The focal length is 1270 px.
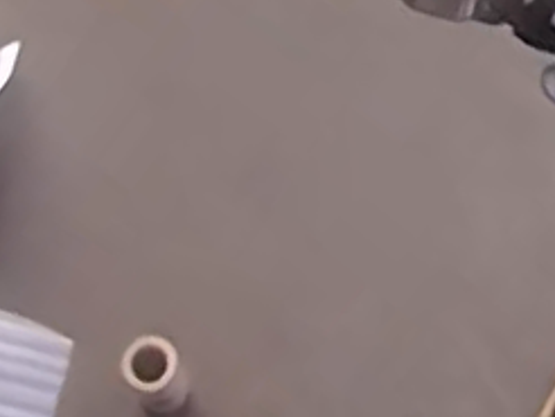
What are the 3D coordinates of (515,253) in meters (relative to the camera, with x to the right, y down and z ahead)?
(0.173, 0.033, 0.925)

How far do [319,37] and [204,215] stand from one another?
19.6 cm

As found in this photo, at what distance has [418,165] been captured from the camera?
3.183 ft

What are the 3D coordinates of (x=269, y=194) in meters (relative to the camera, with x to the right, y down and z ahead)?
(-0.006, -0.010, 0.960)

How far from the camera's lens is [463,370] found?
902 millimetres

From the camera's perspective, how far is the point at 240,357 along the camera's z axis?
3.016 feet

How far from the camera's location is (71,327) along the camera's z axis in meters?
0.925

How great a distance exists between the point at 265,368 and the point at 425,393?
11.6 cm

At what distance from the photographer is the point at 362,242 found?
0.945m

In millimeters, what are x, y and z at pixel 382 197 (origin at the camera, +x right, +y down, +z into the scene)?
(79, -9, 960)

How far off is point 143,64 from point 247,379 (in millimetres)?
268

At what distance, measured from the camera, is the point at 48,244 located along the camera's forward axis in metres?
0.943

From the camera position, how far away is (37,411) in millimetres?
901

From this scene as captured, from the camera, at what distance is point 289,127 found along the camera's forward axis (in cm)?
98.9

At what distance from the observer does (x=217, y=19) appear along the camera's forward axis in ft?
3.426
